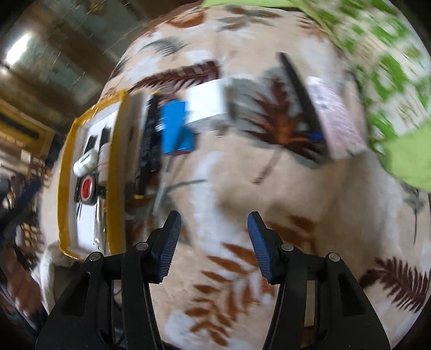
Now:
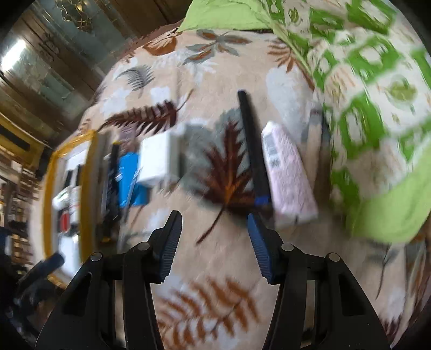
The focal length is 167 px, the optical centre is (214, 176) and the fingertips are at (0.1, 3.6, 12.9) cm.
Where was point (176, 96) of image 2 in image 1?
[216, 56]
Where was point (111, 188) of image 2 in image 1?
[151, 138]
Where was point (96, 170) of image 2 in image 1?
[128, 128]
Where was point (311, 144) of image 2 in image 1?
[349, 95]
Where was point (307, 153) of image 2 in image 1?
[348, 101]
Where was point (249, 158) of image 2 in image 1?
[298, 103]
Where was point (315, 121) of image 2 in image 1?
[349, 78]
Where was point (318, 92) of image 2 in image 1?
[348, 56]
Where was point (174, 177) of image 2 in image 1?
[227, 120]
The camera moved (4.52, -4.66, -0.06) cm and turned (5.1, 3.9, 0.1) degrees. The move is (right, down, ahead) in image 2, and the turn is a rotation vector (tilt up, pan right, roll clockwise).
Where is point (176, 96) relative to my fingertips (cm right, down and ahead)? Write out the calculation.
Match in image 1: (216, 56)
Lens distortion: too large to triangulate
Estimated depth ≈ 23.1 cm
Right of the camera ≈ -5.8 cm
Down from the camera ≈ -12.3 cm
Offset = (right, down, depth) - fingertips = (-5.8, -12.3, 23.1) - (0.1, 3.6, 12.9) = (-5.9, -15.9, 10.2) cm
Between the fingers? no
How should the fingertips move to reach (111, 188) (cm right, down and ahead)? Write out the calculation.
Match in image 1: (151, 138)
Lens distortion: too large to triangulate
Estimated depth ≈ 19.6 cm
Right of the camera ≈ -13.9 cm
Down from the camera ≈ 1.6 cm
Offset = (right, down, depth) - fingertips = (-13.9, 1.6, 19.6) - (0.1, 3.6, 12.9) = (-14.0, -2.0, 6.7) cm
Between the fingers? no
